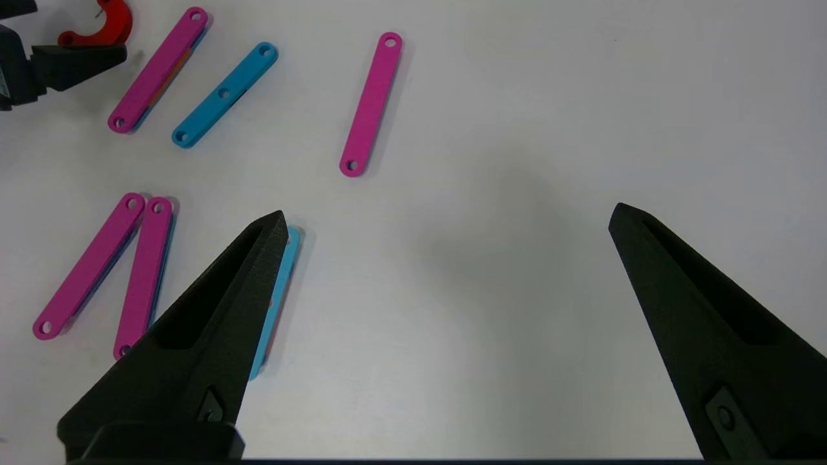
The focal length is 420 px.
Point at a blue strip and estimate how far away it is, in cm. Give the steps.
Location: (262, 57)
Edge pixels: (177, 145), (272, 46)
Apparent size = sqrt((272 - 177)^2 + (145 - 46)^2) = 137 px
Real size ≈ 11.8 cm
Distance from the camera = focal length * real size / apparent size = 420 * 11.8 / 137 = 36.2 cm
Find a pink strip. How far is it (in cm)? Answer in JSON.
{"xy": [389, 49], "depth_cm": 35.2}
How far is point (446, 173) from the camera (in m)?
0.344
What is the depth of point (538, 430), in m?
0.305
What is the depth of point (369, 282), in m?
0.329
